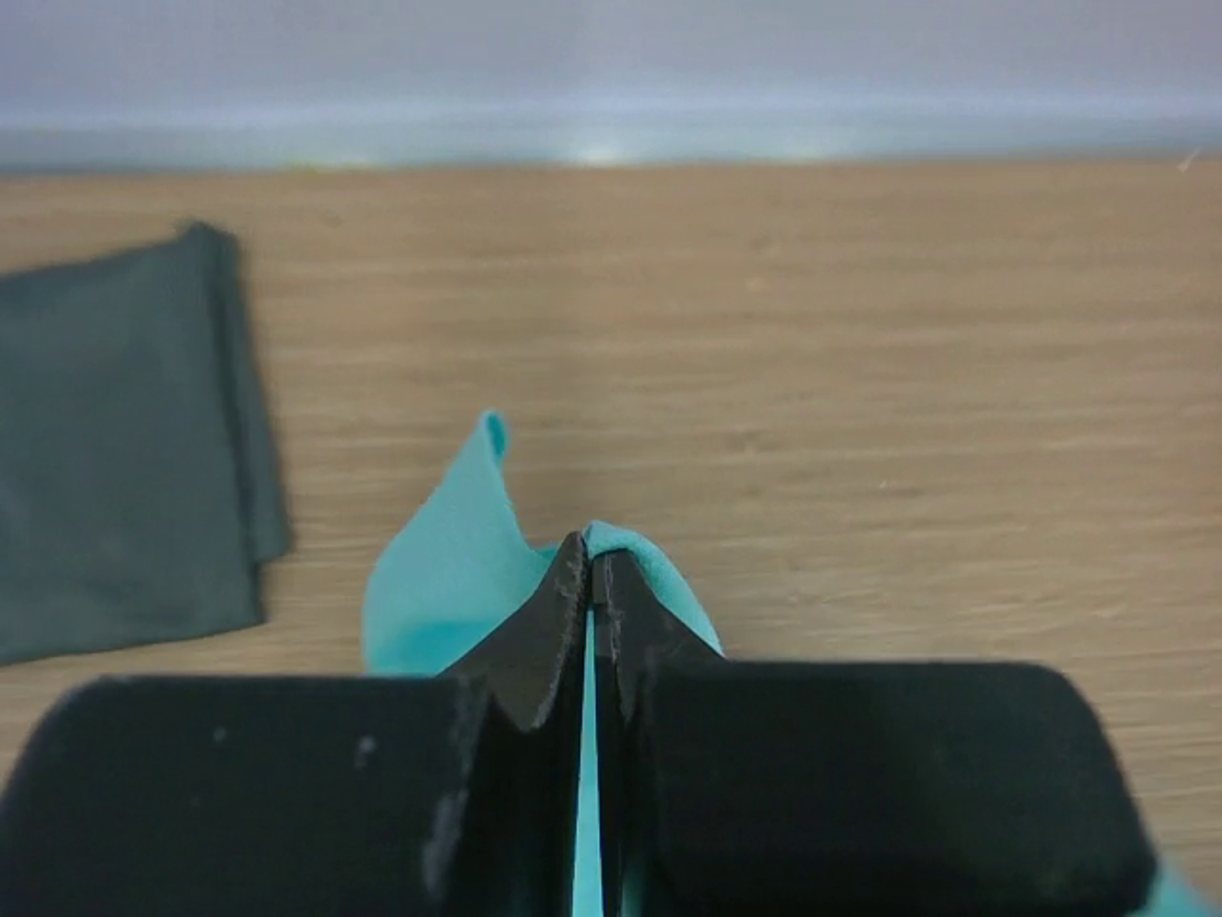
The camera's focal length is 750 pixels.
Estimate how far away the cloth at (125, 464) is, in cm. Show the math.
Physical span ≈ 20.3 cm
Edge pixels: (97, 261), (151, 641)
Span in the image = √((151 − 97)² + (641 − 261)²) = 384 px
Depth = focal length × physical span / span in the image = 750 × 20.3 / 384 = 39.6 cm
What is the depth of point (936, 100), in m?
0.43
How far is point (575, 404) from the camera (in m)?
0.41
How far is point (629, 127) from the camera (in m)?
0.44
